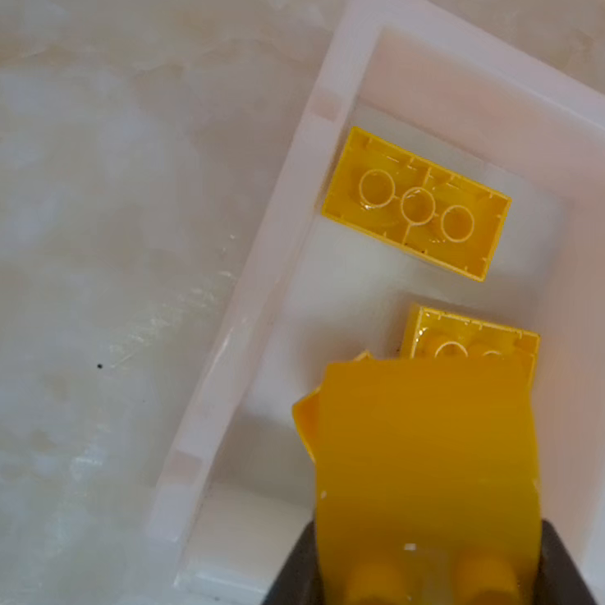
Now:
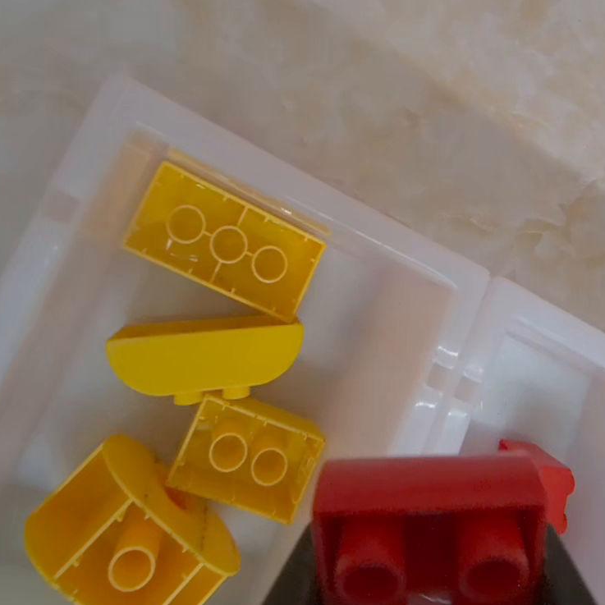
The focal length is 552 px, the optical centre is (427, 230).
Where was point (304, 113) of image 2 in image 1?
hidden
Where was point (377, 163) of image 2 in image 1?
hidden
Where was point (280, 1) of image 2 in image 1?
out of view
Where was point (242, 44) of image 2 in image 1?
out of view
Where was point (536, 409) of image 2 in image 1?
out of view
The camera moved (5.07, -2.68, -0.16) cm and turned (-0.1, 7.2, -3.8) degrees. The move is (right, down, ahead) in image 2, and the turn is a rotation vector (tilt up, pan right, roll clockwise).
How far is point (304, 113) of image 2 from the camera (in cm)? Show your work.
Match in image 1: hidden, so can't triangulate
Depth: about 23.5 cm
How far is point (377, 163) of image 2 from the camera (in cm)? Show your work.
Match in image 1: hidden, so can't triangulate
Depth: about 24.5 cm
